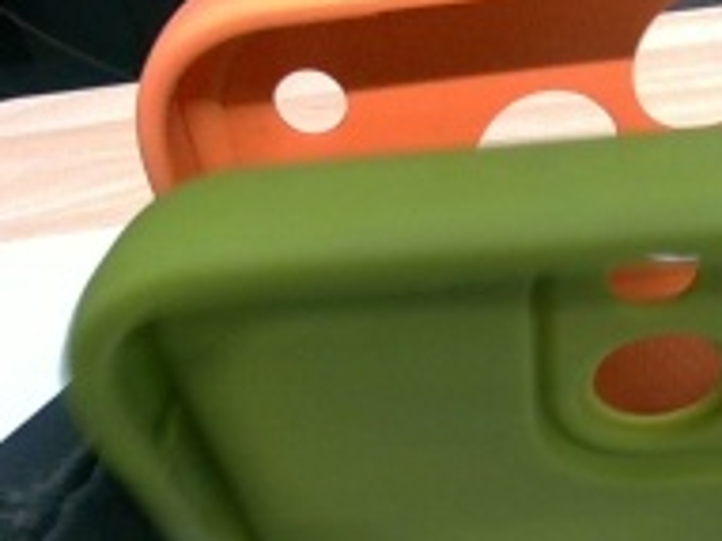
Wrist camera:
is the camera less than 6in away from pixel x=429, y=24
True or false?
true
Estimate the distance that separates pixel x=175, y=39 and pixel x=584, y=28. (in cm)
3.7cm
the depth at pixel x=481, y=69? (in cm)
7.3cm
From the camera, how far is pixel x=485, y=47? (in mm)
71mm
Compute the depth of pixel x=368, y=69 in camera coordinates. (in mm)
74mm
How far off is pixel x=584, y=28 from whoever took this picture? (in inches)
2.7in
